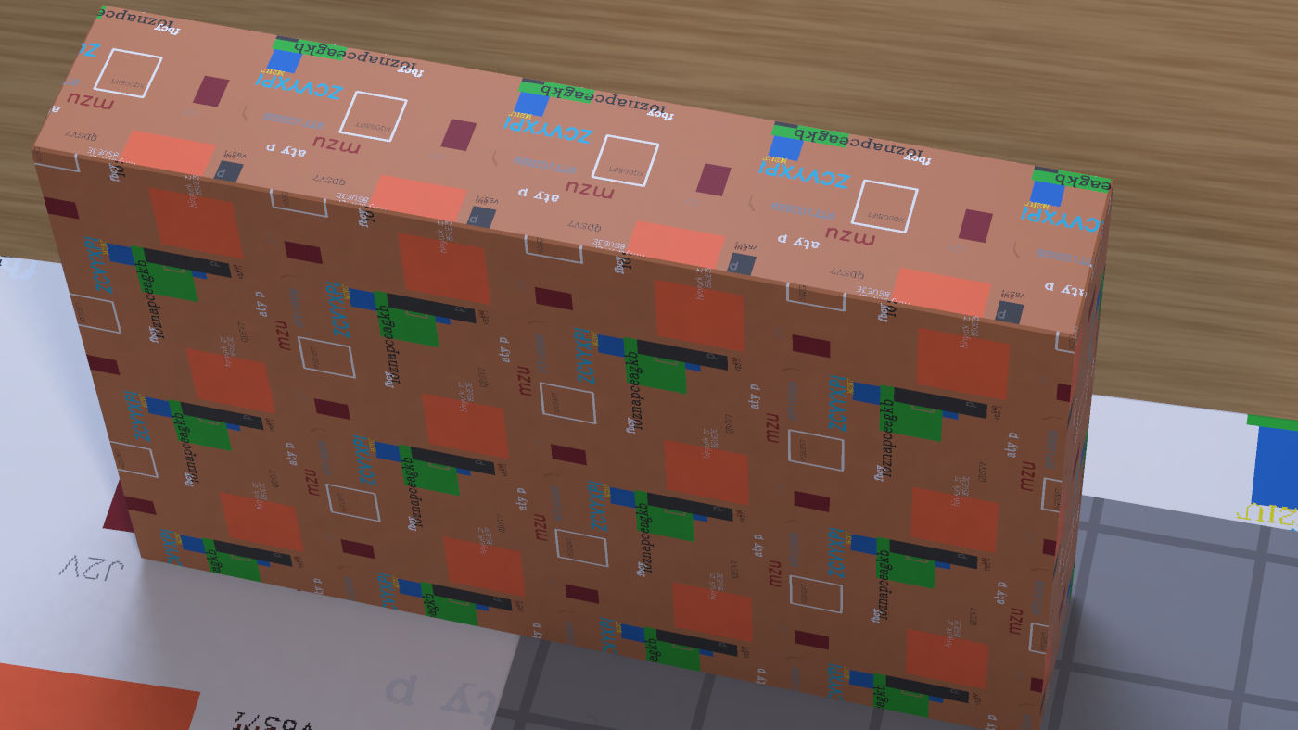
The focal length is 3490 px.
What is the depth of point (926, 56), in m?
2.15
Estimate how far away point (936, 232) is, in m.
0.91
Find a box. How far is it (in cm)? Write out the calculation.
Location: (585, 361)
Endpoints: (66, 285), (1085, 460)
Apparent size = √((1085 − 66)² + (460 − 285)²) = 1034 px
Actual size ≈ 29.3 cm
Depth = focal length × actual size / apparent size = 3490 × 29.3 / 1034 = 98.9 cm
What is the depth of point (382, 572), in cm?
106.8
